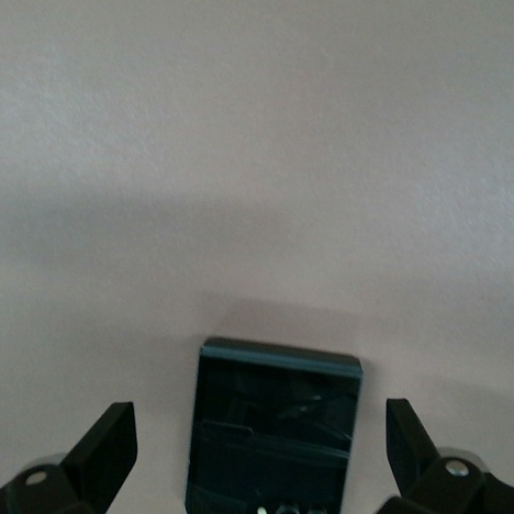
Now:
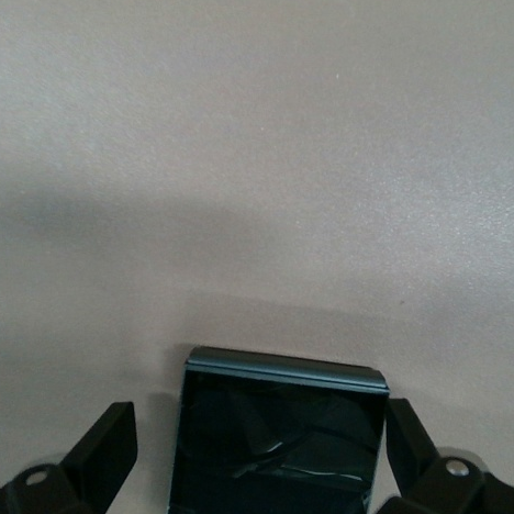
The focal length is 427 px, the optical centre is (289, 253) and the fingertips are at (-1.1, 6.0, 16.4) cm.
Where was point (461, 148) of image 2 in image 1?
[457, 142]
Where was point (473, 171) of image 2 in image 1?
[469, 165]
